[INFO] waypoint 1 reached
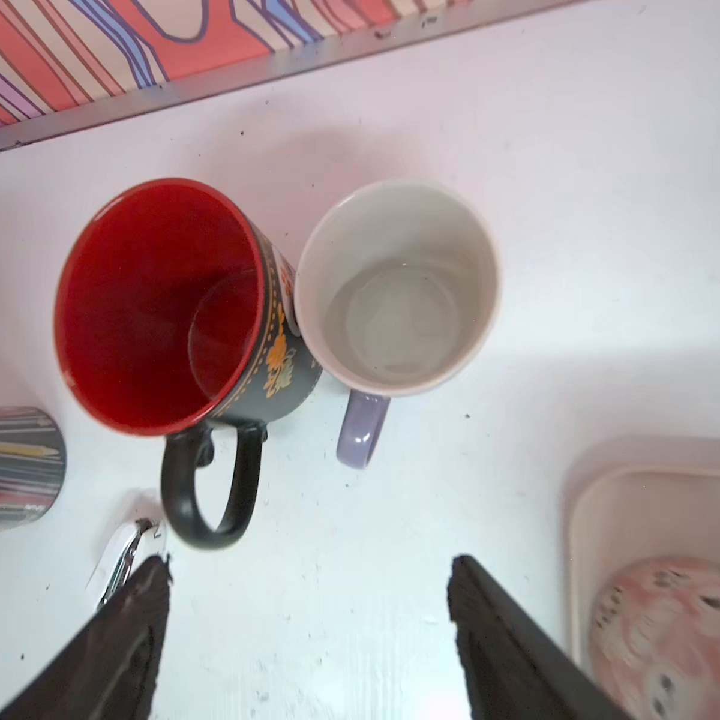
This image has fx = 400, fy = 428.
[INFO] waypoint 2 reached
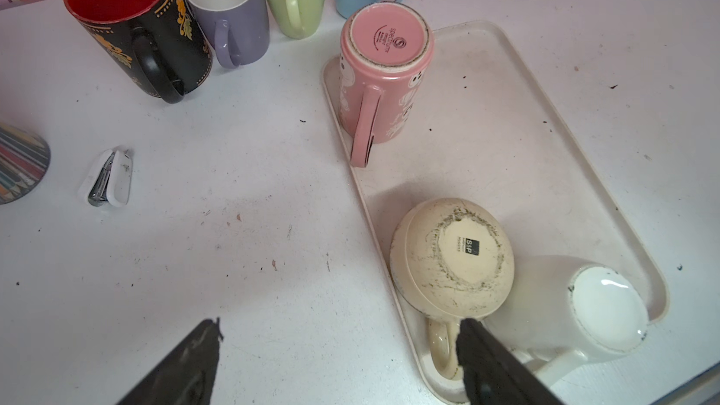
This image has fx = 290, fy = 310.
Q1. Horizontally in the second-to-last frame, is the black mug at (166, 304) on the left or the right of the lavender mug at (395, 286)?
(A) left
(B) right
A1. A

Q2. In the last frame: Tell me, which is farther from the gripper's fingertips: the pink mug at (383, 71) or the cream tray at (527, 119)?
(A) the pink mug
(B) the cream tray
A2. B

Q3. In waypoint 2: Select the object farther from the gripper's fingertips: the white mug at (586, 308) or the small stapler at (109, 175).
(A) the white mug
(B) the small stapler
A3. B

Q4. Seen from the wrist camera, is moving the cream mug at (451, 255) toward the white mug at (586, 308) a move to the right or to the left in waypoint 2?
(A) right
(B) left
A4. A

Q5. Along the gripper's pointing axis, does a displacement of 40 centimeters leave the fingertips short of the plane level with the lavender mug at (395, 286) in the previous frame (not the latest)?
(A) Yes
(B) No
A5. B

